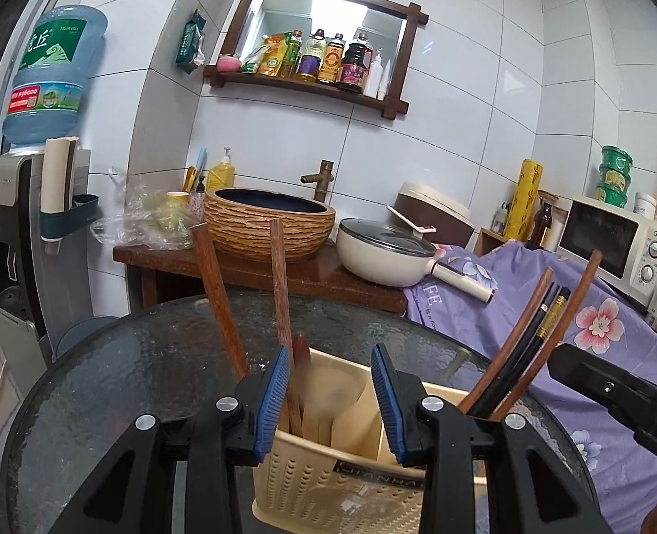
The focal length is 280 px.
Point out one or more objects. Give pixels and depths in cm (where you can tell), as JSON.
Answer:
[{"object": "beige utensil basket", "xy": [332, 489], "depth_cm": 11.5}, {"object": "round glass desk", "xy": [149, 369]}]

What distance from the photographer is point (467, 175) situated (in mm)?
1065

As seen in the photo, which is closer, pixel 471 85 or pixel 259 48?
pixel 259 48

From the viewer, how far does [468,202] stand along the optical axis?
110.9cm

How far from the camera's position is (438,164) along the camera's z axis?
1.044 metres

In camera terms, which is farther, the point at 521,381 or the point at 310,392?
the point at 310,392

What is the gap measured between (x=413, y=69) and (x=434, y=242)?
2.353 feet

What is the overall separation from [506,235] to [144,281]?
130.1 cm

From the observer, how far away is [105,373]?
0.256 m

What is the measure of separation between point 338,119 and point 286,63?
0.971ft

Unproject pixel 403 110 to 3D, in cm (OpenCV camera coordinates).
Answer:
(28.0, -59.4, 92.0)

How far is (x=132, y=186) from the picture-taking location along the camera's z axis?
60.8 centimetres

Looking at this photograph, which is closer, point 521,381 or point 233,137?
point 521,381

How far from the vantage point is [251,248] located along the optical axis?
0.673 metres

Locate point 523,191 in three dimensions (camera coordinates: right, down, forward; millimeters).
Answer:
(796, -320, 928)

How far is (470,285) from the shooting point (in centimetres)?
65.8

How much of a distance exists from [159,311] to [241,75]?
2.735 feet

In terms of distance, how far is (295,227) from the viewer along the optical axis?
0.670 meters
